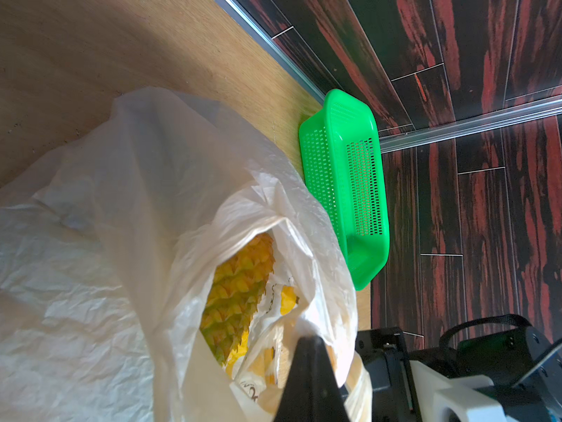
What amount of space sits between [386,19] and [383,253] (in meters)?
0.464

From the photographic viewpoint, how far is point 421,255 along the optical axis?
0.683 meters

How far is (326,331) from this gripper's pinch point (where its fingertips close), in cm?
1.3

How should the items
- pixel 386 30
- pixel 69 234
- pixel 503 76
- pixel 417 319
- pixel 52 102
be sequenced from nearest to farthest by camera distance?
pixel 69 234, pixel 52 102, pixel 386 30, pixel 503 76, pixel 417 319

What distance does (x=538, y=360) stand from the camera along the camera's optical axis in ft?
0.484

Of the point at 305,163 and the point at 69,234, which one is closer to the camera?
the point at 69,234

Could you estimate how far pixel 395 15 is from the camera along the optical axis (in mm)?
377

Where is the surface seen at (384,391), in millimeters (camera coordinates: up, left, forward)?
(-129, -79, 172)

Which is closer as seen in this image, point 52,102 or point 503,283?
point 52,102

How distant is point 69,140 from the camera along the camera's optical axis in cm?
24.0

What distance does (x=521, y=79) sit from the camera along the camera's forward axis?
0.465m

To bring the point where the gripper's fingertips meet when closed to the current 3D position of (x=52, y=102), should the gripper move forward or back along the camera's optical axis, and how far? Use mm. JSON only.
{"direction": "forward", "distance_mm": 141}

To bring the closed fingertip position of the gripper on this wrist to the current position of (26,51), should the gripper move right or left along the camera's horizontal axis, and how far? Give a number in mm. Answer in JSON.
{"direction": "left", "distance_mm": 222}

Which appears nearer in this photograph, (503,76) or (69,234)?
(69,234)

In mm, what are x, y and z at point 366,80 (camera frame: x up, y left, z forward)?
(280, -200, 530)

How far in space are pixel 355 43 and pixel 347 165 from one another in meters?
0.266

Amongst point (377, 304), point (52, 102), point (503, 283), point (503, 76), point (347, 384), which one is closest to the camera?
point (347, 384)

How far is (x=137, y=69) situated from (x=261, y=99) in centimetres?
19.5

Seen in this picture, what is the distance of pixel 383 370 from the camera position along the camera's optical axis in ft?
0.593

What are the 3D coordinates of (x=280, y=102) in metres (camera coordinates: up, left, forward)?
(0.197, -0.004, 0.468)

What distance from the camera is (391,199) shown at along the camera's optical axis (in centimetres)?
76.8

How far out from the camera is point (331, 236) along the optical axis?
133 millimetres

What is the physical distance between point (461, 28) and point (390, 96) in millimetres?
200

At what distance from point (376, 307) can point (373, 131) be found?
1.704 ft

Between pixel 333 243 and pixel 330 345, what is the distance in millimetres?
49

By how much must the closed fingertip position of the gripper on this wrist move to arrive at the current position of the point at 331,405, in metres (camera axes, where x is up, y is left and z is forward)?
(0.003, -0.003, -0.032)

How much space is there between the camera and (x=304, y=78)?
52.5 cm
